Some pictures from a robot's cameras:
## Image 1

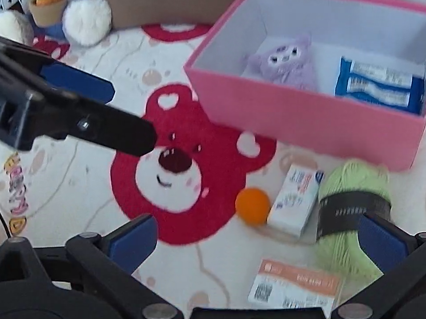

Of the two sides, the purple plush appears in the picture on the right.
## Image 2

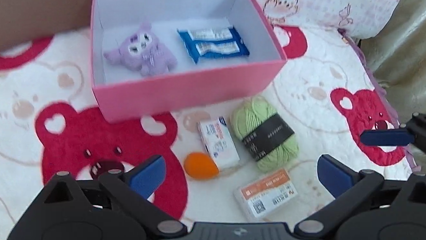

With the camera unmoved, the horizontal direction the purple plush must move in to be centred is right.
